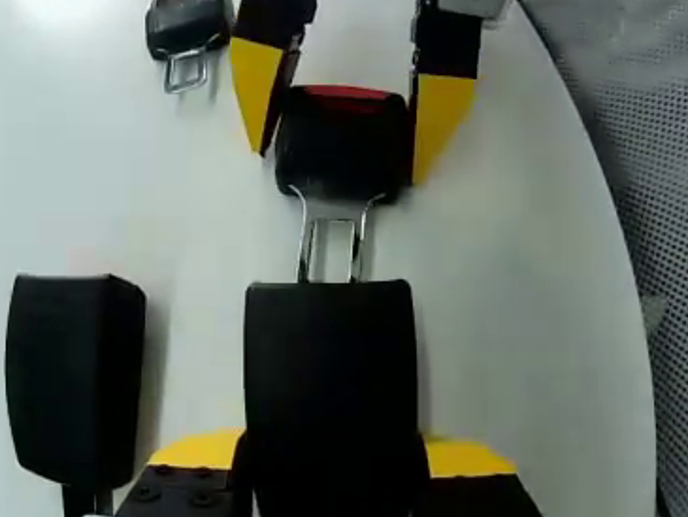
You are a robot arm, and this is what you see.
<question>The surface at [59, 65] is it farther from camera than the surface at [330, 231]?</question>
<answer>Yes</answer>
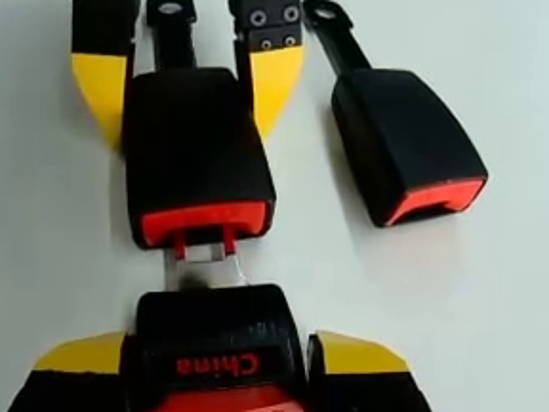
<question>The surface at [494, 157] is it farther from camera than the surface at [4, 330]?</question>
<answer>Yes</answer>
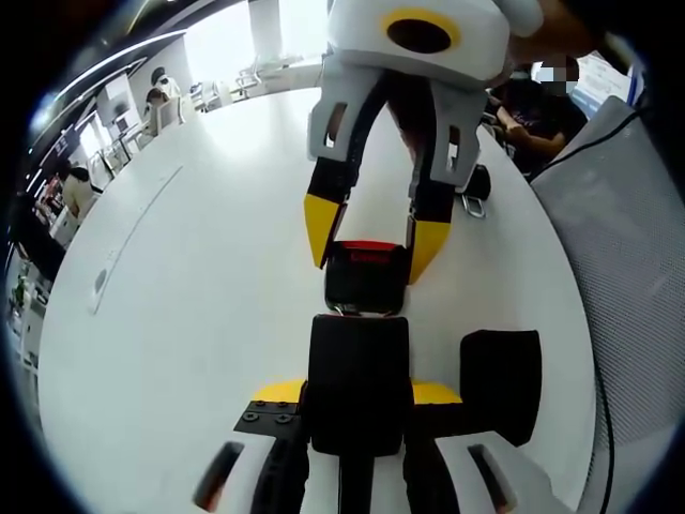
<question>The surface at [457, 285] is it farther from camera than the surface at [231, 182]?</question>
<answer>No</answer>
